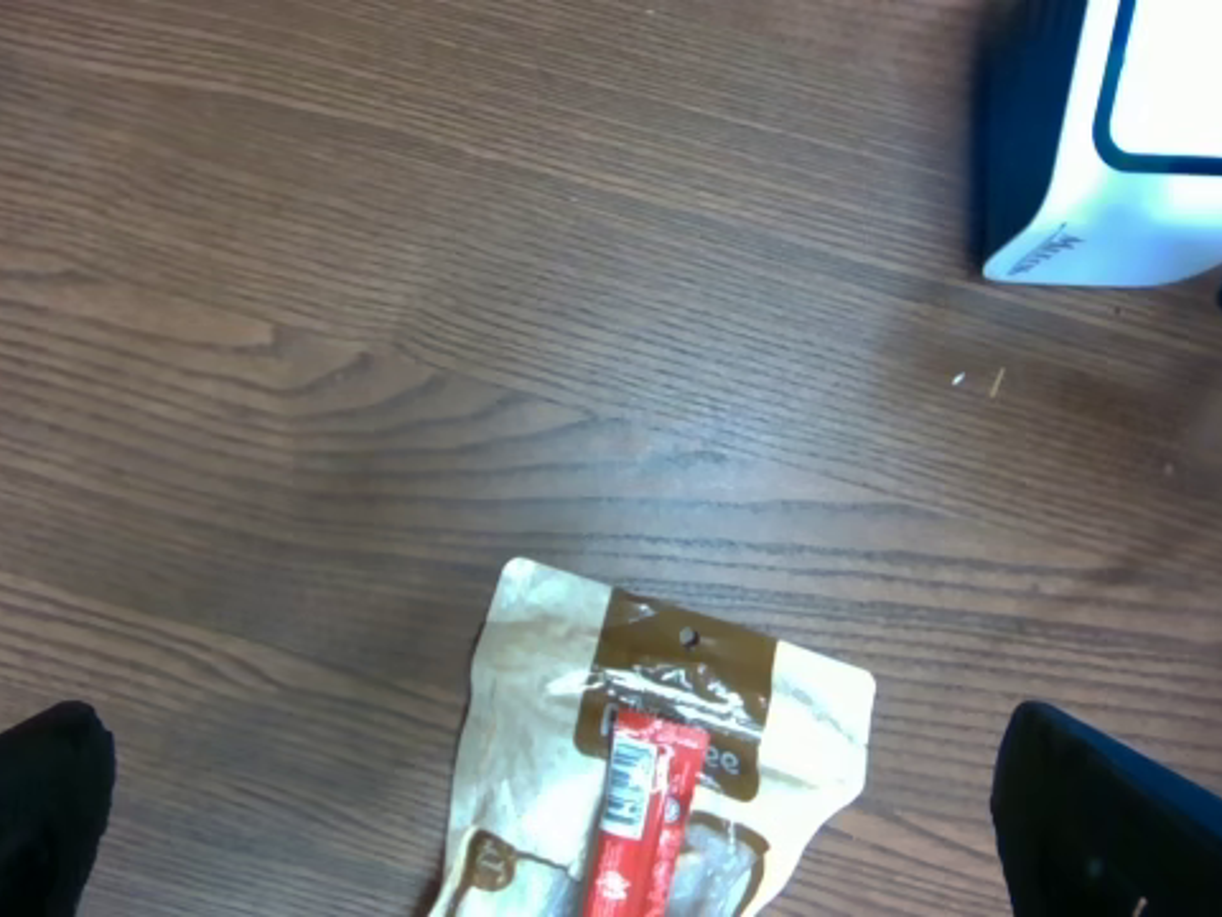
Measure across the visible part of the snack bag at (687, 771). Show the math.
Real size ≈ 15.3 cm
Edge pixels: (460, 734), (852, 799)
Size in pixels = √((852 - 460)² + (799 - 734)²) = 397 px
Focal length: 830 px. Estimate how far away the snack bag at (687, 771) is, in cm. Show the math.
Distance from the camera = focal length · real size / size in pixels = 830 · 15.3 / 397 = 32.0 cm
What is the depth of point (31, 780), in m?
0.079
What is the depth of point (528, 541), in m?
0.331
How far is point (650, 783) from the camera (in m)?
0.293
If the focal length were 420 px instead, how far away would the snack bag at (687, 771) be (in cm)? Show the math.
Distance from the camera = focal length · real size / size in pixels = 420 · 15.3 / 397 = 16.2 cm
